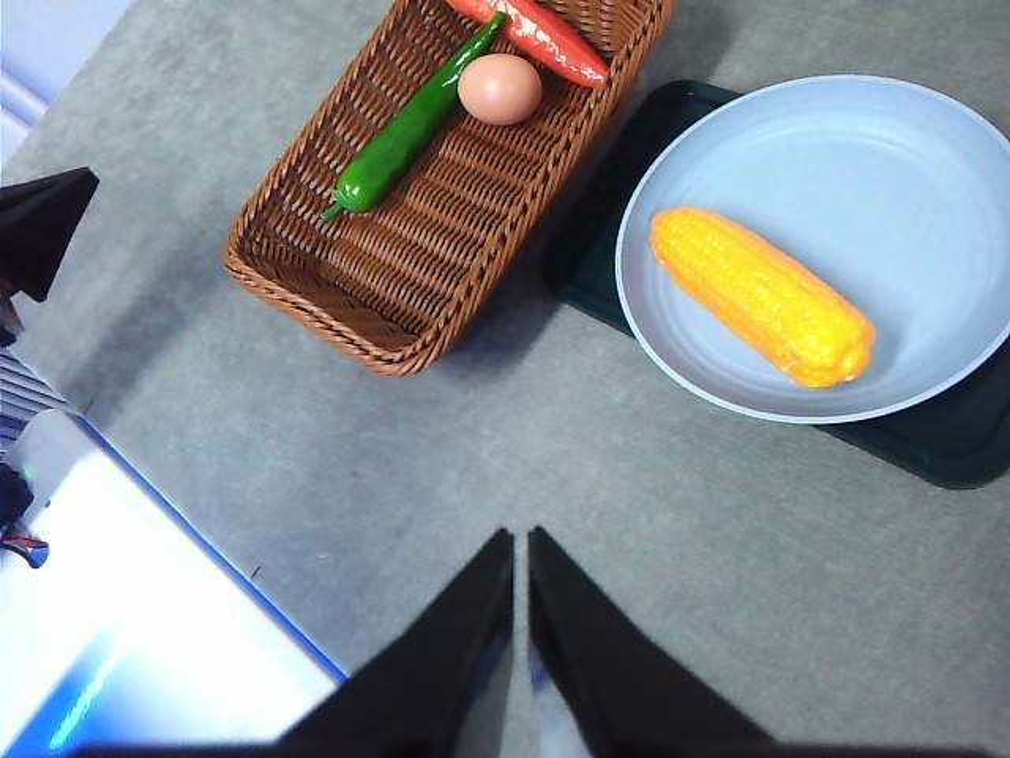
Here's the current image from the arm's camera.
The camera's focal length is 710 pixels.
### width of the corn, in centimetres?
4.4

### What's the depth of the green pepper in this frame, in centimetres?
48.1

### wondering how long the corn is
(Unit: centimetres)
13.2

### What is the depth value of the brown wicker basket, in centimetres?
47.7

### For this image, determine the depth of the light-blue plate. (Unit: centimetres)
38.4

